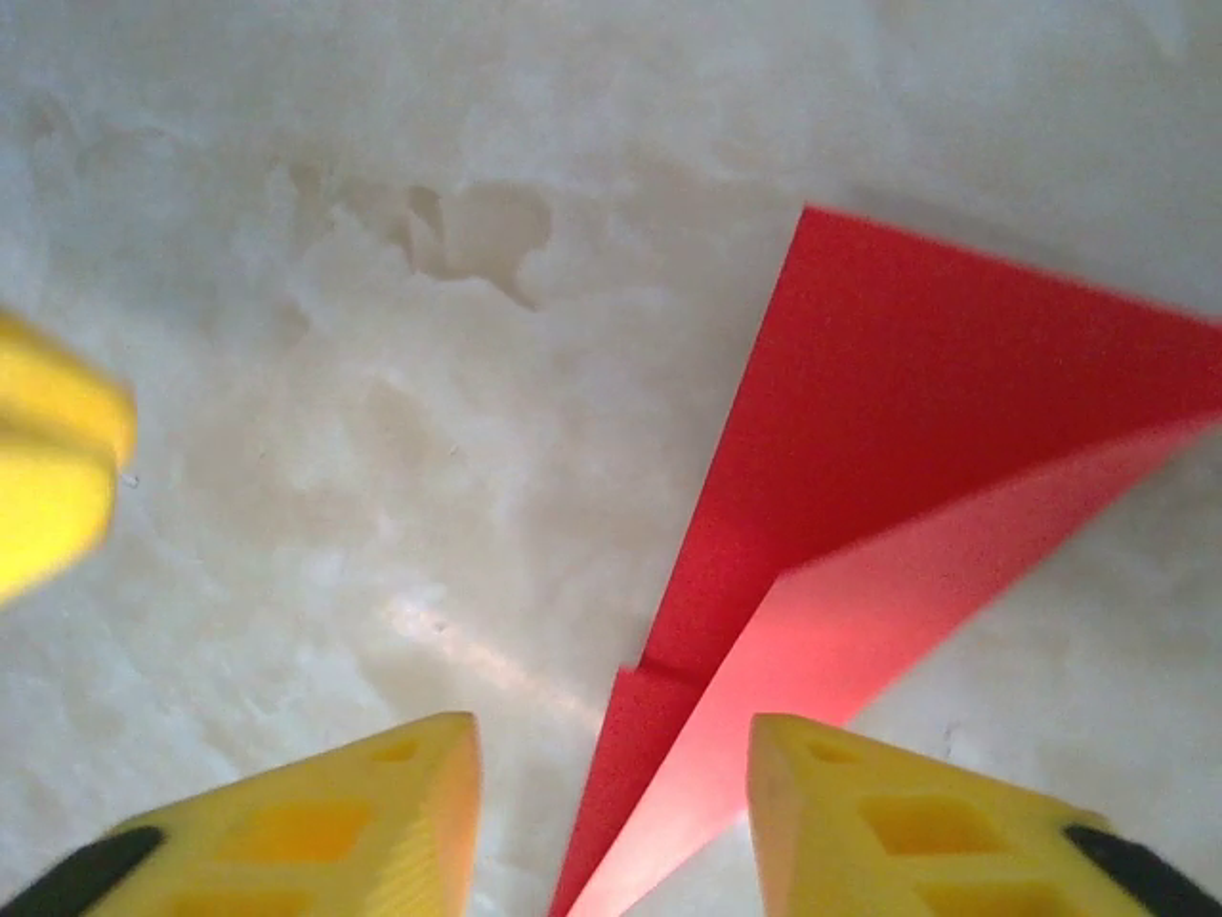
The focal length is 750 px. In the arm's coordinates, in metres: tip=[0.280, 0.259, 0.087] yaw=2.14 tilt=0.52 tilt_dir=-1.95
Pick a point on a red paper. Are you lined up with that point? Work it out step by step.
Red paper: pixel (944, 405)
Going straight down, the gripper lands at: (724, 614)
Gap right in the image ≈ 0.044 m
Gap up in the image ≈ 0.045 m
Image right, in the arm's axes = (cos(yaw), sin(yaw)) = (cos(2.14), sin(2.14)) = (-0.539, 0.842)
Image up, in the arm's axes = (-sin(yaw), cos(yaw)) = (-0.842, -0.539)
Move = gap right × image right + gap up × image up = 0.044 × (-0.539, 0.842) + 0.045 × (-0.842, -0.539) = (-0.062, 0.013) m
Goal = tip + move = (0.280, 0.259) + (-0.062, 0.013) = (0.218, 0.272) m
Length of the move = √((-0.062)² + 0.013²) = 0.063 m
Lined up (within 0.02 m)? 0.063 ≥ 0.02, so no
